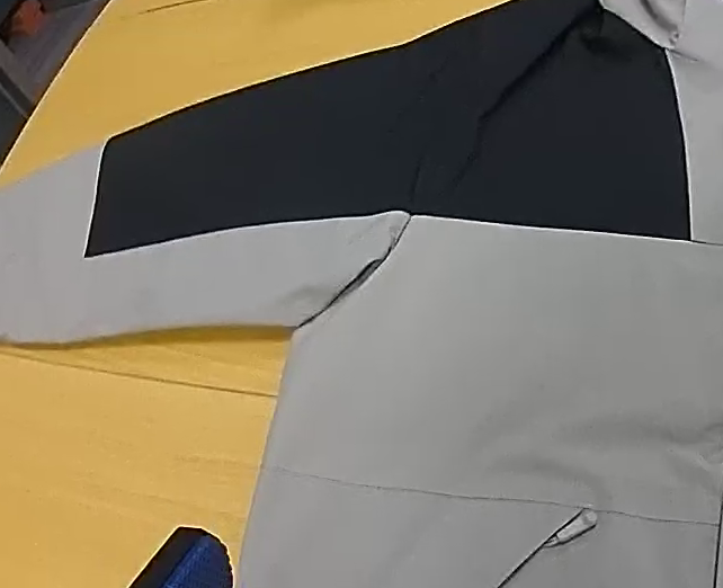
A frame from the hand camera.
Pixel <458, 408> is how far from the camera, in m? About 0.348 m.
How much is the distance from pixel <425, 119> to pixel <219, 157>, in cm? That's roughly 16.1 cm.
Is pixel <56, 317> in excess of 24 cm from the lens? yes
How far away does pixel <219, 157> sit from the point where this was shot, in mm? Depth: 510 mm.
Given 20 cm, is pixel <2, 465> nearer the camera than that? no
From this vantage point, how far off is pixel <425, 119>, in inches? I'd say 17.8 in.
